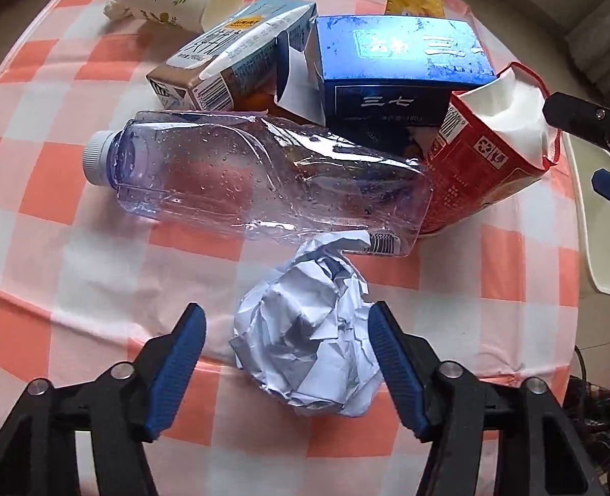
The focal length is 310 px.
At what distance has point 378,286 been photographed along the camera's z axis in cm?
18.4

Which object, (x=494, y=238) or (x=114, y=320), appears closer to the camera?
(x=114, y=320)

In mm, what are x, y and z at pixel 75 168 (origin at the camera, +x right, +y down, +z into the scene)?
(-152, -51, 162)

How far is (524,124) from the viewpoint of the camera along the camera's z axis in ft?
0.41

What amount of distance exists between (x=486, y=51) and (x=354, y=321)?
0.33m

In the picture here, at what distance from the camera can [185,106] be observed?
15.4 centimetres

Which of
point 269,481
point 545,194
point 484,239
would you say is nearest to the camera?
point 269,481

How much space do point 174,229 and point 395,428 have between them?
182mm

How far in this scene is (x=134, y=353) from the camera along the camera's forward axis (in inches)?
5.88

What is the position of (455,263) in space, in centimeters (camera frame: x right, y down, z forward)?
(10.4, 1.2, 19.8)

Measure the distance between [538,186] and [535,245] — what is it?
0.06 m

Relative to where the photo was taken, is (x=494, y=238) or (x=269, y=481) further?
(x=494, y=238)

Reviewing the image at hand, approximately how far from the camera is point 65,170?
0.525ft

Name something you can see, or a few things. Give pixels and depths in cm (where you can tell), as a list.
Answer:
- torn red noodle bowl (486, 165): 13.1 cm
- crushed clear bottle (263, 180)
- checked tablecloth (40, 200): 15.3 cm
- blue box (400, 68): 14.0 cm
- milk carton (238, 58): 15.0 cm
- crumpled white paper ball (309, 342): 12.1 cm

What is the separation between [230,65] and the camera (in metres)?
0.15

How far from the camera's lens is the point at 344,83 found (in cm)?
14.0

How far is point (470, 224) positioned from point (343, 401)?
6.25 inches

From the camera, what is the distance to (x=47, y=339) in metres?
0.14
